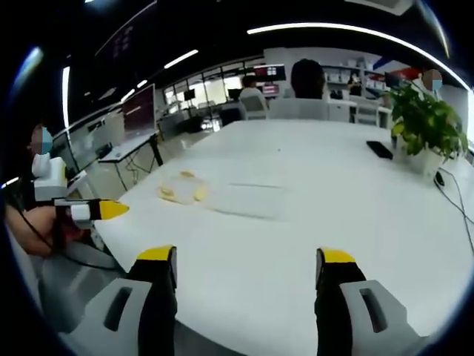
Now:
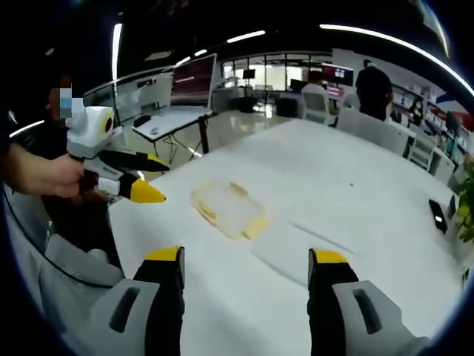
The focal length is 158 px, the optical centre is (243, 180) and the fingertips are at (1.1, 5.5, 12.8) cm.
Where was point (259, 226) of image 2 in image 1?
[206, 191]
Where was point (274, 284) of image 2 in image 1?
[223, 220]
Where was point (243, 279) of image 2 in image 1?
[199, 224]
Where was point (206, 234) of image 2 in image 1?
[168, 208]
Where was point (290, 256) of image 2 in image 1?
[233, 201]
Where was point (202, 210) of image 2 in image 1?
[163, 193]
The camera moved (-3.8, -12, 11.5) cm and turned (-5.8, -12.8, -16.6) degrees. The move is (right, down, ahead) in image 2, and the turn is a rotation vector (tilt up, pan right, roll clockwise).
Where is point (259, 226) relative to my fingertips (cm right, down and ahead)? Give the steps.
In image 1: (206, 191)
Lens distortion: small
Corrected for the turn = (206, 191) rotated by (5.8, 12.8, 16.6) degrees = (242, 169)
Parallax in y = 169 − 226 = -57 px
Pixels from centre = 169 − 180 = -11 px
Depth = (focal length × move down − pixels from centre × move ahead) / parallax = (158 × (-12) − (-11) × 11.5) / (-57) = (-1896 − (-126.5)) / (-57) = -1769.5 / (-57) = 31.0 cm
Right of the camera ≈ 3.3 cm
Down from the camera ≈ 9.3 cm
From the fingertips = (right, down, depth) − fingertips = (3.3, 9.3, 31.0) − (1.1, 5.5, 12.8) = (2.2, 3.8, 18.2) cm
Between the fingers? no
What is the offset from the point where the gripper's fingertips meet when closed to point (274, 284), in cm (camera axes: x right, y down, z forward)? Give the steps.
In image 1: (223, 220)
Lens distortion: too large to triangulate
Depth by eye ≈ 20.8 cm
Right of the camera ≈ 5.0 cm
Down from the camera ≈ 16.6 cm
From the fingertips = (right, down, depth) − fingertips = (5.0, 16.6, 20.8) − (1.1, 5.5, 12.8) = (3.9, 11.1, 8.0) cm
Between the fingers? no
